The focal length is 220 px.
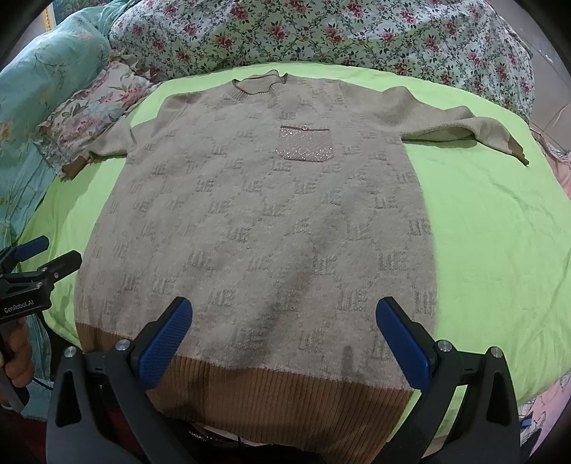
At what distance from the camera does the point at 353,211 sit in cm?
22.8

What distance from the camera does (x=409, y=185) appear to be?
0.226 meters

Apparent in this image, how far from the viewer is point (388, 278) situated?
7.04 inches

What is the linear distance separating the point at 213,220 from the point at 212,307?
9.7 cm

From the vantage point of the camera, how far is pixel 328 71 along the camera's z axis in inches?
16.39

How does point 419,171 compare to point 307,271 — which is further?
point 419,171

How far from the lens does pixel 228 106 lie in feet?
1.211

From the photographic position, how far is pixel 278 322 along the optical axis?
6.99 inches

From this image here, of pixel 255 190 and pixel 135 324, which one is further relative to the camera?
pixel 255 190

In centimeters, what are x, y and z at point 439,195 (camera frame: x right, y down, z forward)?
(20.0, -4.9, 22.7)

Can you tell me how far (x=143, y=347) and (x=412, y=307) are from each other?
18.6 cm

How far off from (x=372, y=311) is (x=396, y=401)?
0.279 ft

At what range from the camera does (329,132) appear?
0.304 meters

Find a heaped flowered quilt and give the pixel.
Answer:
(321, 36)

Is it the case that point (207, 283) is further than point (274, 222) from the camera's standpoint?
No

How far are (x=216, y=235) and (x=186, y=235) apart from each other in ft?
0.126

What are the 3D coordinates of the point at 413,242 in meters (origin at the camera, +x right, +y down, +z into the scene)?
(0.127, 0.009, 0.188)

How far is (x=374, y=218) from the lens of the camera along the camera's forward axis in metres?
0.218

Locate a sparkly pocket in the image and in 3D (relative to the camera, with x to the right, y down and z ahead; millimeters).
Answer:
(305, 143), at (30, -128, 293)
